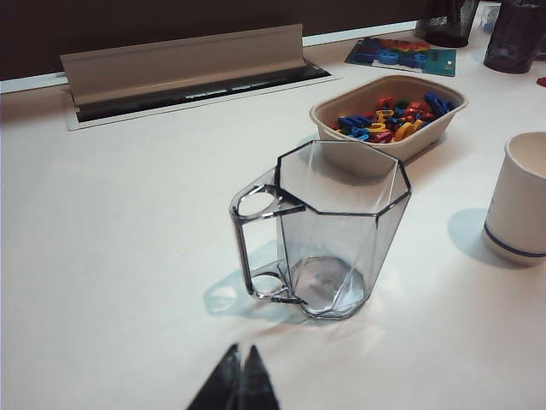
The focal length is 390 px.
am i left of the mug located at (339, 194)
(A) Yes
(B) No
(A) Yes

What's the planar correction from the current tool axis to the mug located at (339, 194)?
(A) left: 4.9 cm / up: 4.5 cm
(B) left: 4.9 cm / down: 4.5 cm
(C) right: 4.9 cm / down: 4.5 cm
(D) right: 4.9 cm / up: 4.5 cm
(C) right: 4.9 cm / down: 4.5 cm

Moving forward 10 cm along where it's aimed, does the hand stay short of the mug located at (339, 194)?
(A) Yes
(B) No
(A) Yes

